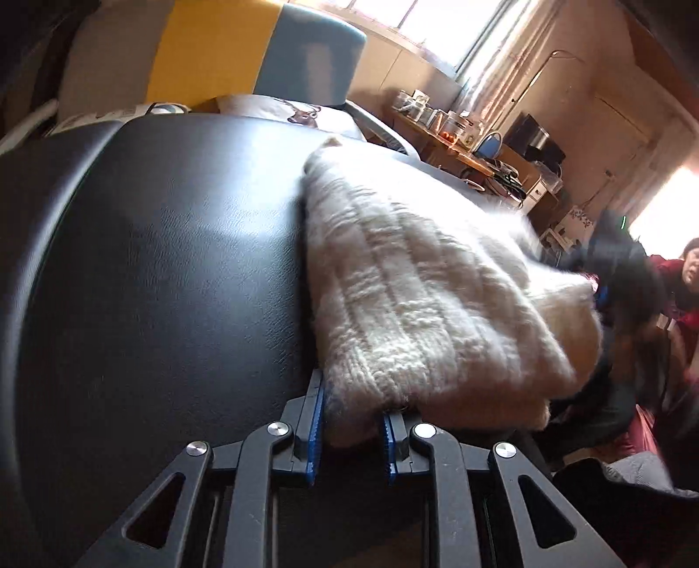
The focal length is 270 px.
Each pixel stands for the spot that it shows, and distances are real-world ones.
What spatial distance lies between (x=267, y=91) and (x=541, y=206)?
269.9cm

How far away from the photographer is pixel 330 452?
0.429ft

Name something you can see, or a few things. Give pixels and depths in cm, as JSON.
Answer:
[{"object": "cream knitted sweater", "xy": [415, 284], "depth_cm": 11.4}, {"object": "black table", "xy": [153, 262], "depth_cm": 15.0}]

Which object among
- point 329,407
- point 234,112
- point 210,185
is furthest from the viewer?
point 234,112

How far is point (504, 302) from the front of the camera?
112mm

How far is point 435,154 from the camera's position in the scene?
44.85 inches

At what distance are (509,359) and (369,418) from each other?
0.066m

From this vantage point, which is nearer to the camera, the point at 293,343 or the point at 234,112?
the point at 293,343

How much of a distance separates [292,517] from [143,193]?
276 millimetres

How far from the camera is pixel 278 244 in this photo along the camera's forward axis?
0.686 ft

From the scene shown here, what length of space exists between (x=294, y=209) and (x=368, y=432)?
21.5cm

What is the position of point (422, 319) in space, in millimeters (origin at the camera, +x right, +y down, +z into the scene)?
(29, 6, 105)

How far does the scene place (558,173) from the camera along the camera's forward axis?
5.583 ft

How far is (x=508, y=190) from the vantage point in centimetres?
146.3

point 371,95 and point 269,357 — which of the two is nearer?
point 269,357

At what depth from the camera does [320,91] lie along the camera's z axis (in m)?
0.786

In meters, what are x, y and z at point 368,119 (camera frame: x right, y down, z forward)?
(0.072, -0.669, 0.806)

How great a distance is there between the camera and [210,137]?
0.920ft
